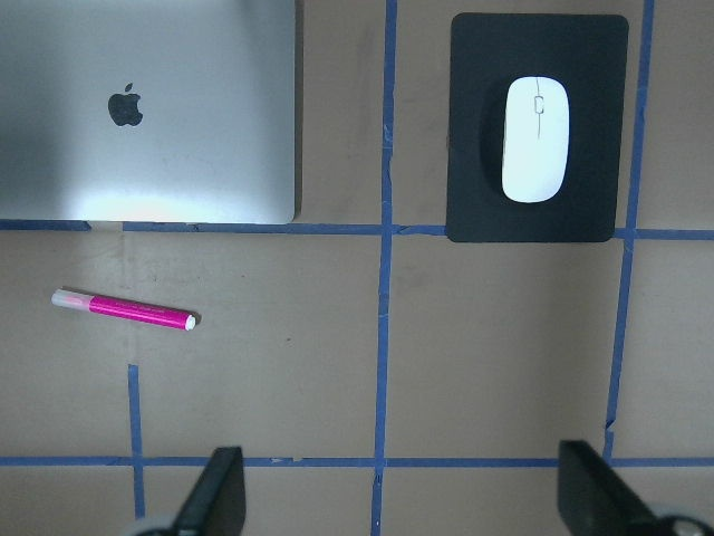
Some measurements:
distance from camera to pixel 629,290: 52 cm
viewer distance to pixel 642,418: 54 cm
range to pixel 678,35: 48 cm
pixel 118,22 depth: 46 cm
pixel 528,25 camera range: 47 cm
pixel 495,401 camera depth: 53 cm
measured depth of pixel 116,367: 51 cm
